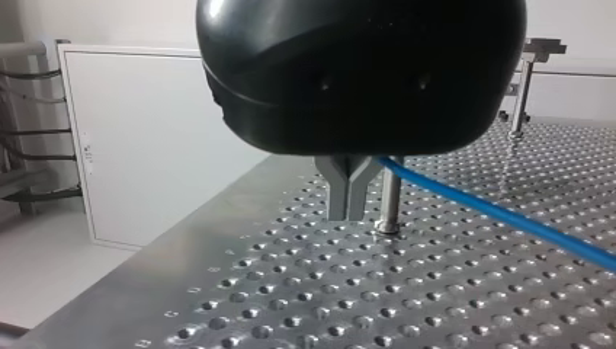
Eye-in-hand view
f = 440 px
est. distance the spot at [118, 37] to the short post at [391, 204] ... 163.0 cm
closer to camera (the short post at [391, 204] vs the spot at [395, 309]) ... the spot at [395, 309]
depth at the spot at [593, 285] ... 23.1 cm
